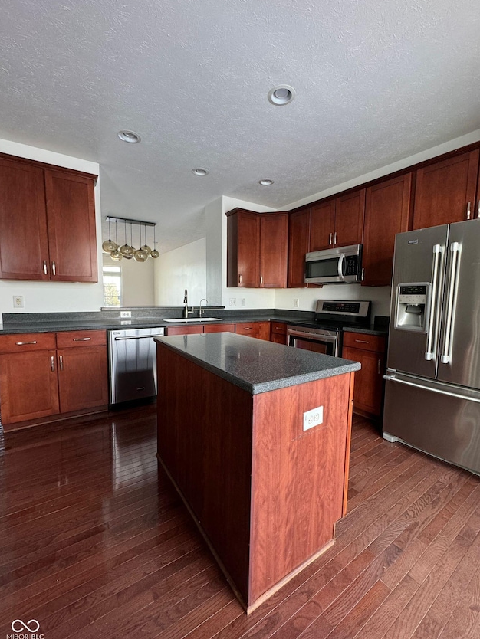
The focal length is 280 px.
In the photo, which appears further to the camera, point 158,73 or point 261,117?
point 261,117

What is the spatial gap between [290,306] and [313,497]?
3459mm

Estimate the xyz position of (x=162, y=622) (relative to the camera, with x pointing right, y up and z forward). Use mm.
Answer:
(-285, -1124, 1029)

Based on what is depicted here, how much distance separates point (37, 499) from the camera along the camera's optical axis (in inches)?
65.7

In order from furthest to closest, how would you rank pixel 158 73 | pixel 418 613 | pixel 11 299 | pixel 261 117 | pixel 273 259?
pixel 273 259
pixel 11 299
pixel 261 117
pixel 158 73
pixel 418 613

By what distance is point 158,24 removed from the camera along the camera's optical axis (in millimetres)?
1462

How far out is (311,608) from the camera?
1085 mm

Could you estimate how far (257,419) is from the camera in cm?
98

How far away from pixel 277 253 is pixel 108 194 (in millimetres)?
2534

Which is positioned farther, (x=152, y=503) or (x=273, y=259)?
(x=273, y=259)

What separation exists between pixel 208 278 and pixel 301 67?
10.3 ft

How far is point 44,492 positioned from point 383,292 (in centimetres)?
344

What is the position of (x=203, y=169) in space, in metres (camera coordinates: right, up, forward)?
(-0.41, 1.68, 3.15)

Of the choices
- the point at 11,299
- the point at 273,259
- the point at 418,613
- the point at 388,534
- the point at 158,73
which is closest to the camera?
the point at 418,613

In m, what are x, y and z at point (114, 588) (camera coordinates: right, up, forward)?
(-0.52, -1.11, 1.15)

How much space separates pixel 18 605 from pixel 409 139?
3.90 meters

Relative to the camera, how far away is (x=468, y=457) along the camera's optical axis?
1934 mm

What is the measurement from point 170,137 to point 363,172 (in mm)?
2200

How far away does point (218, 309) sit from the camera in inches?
164

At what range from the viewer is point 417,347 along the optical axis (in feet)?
7.17

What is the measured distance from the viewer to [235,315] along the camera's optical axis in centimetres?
431

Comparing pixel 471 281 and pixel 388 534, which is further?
pixel 471 281

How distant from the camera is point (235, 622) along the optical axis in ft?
3.39
